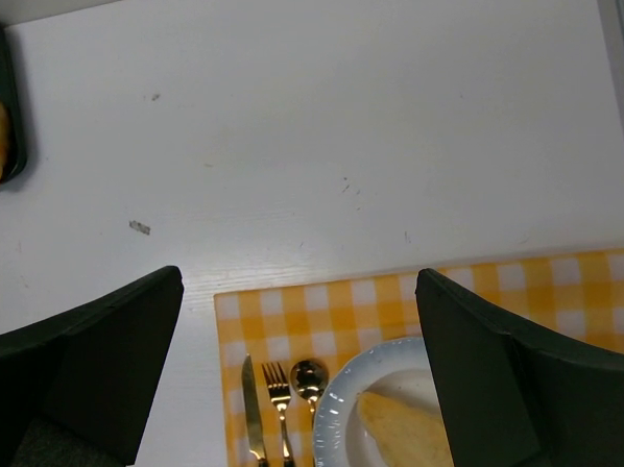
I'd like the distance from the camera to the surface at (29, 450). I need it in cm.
Maybe 7.6 centimeters.

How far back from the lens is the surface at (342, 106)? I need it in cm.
It's 47.2 centimeters away.

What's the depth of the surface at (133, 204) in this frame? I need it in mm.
Roughly 508 millimeters.

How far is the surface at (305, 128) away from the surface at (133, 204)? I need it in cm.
Somewhere around 23.4 centimeters.

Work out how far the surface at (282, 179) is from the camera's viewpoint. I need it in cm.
47.7 centimeters from the camera.

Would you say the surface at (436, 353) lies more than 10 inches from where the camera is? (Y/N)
N.

